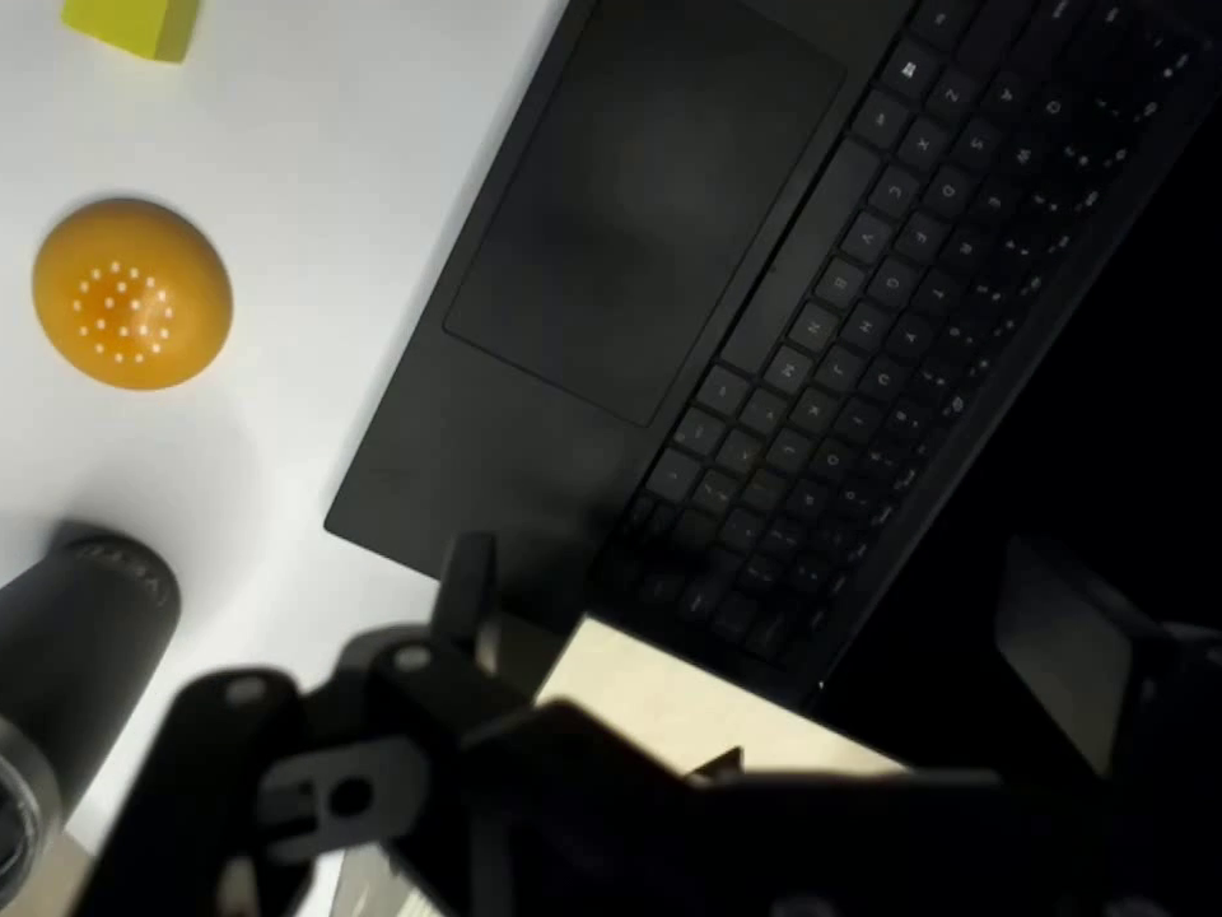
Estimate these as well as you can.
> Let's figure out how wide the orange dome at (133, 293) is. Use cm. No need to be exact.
It's about 7 centimeters across.
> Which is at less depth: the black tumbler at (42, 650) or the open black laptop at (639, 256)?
The black tumbler is in front.
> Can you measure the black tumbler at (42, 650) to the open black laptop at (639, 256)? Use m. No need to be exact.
They're about 0.24 meters apart.
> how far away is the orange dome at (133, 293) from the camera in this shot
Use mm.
335 millimeters or so.
